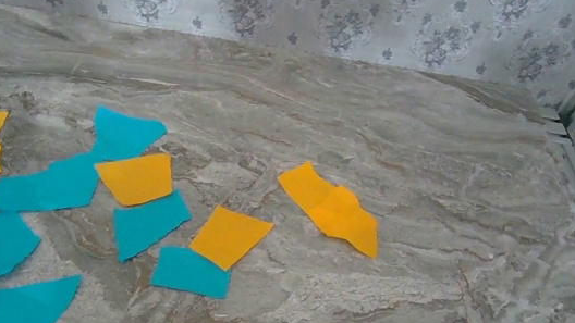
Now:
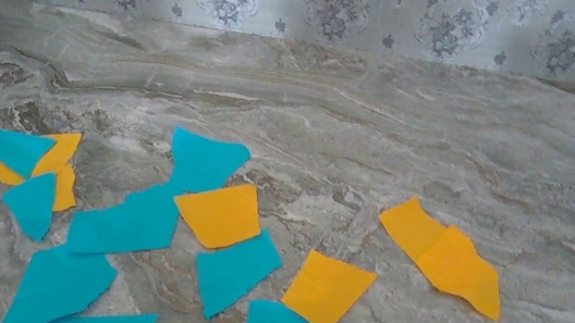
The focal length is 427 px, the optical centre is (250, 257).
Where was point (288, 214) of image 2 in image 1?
[198, 178]
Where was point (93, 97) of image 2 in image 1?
[20, 81]
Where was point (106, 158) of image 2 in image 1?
[31, 132]
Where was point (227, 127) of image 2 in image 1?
[146, 107]
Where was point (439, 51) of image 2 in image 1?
[336, 47]
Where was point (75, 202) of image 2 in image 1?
[1, 170]
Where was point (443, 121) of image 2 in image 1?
[338, 103]
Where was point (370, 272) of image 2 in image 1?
[268, 222]
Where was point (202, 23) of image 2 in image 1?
[126, 20]
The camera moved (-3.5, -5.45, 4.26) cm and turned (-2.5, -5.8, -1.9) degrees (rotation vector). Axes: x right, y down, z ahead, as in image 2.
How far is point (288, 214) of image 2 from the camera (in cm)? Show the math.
Same point in image 1: (198, 178)
Lens distortion: small
Corrected for the turn = (198, 178) rotated by (2.5, 5.8, 1.9) degrees = (244, 158)
Disparity in y = 158 - 214 = -56 px
Pixels from centre = 158 - 257 = -99 px
Depth = (focal length × move down - pixels from centre × move ahead) / disparity = (427 × (-5.45) - (-99) × 4.26) / (-56) = (-2327.15 - (-421.74)) / (-56) = -1905.41 / (-56) = 34.0 cm
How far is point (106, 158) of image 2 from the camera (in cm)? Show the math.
Same point in image 1: (31, 132)
Lens distortion: small
Corrected for the turn = (31, 132) rotated by (2.5, 5.8, 1.9) degrees = (85, 111)
Disparity in y = 111 - 158 = -47 px
Pixels from centre = 111 - 257 = -146 px
Depth = (focal length × move down - pixels from centre × move ahead) / disparity = (427 × (-5.45) - (-146) × 4.26) / (-47) = (-2327.15 - (-621.96)) / (-47) = -1705.19 / (-47) = 36.3 cm
